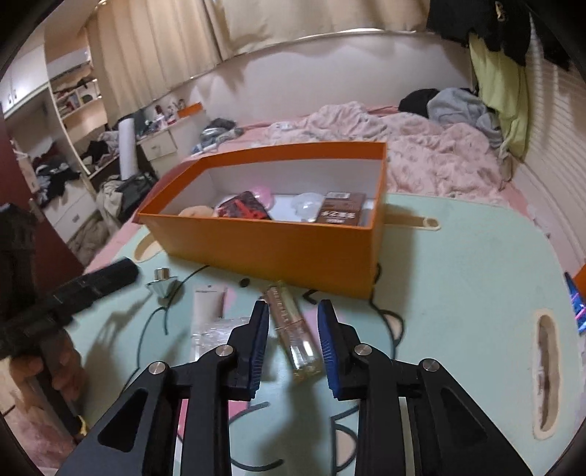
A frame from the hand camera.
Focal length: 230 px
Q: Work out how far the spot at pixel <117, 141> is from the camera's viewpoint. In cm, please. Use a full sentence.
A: Measured from the camera, the spot at pixel <117, 141> is 146.9 centimeters away.
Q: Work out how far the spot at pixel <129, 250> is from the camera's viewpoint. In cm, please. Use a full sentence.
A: Measured from the camera, the spot at pixel <129, 250> is 28.9 centimeters away.
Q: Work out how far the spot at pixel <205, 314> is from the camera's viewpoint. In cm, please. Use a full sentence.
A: Measured from the camera, the spot at pixel <205, 314> is 15.9 centimeters away.
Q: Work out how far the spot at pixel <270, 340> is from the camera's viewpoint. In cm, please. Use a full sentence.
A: Measured from the camera, the spot at pixel <270, 340> is 14.5 centimeters away.
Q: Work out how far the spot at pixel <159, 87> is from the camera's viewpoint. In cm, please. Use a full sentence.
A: Measured from the camera, the spot at pixel <159, 87> is 122.7 centimeters away.
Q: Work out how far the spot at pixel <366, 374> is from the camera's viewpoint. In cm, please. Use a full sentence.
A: Measured from the camera, the spot at pixel <366, 374> is 6.6 centimeters away.
